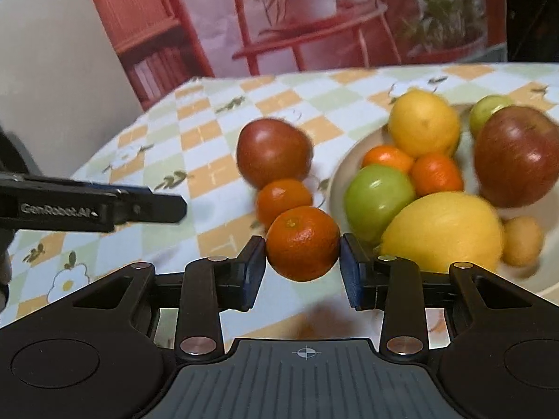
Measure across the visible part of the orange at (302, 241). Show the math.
Actual size: about 3.1 cm
Edge pixels: (302, 206), (302, 281)
Size in pixels = 281 - 206 = 75 px
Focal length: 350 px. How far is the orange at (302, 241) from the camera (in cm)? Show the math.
Depth = focal length * actual size / size in pixels = 350 * 3.1 / 75 = 14.5 cm
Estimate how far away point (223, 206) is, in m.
0.304
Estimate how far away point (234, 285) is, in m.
0.094
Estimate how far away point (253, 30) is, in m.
0.859
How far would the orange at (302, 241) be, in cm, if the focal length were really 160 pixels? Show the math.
Depth = focal length * actual size / size in pixels = 160 * 3.1 / 75 = 6.6 cm
